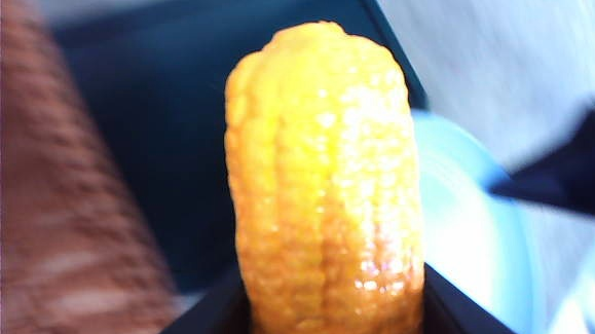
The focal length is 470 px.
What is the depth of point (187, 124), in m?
0.285
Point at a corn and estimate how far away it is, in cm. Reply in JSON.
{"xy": [327, 215], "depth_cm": 8.8}
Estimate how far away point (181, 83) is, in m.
0.290
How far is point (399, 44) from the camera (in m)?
0.411
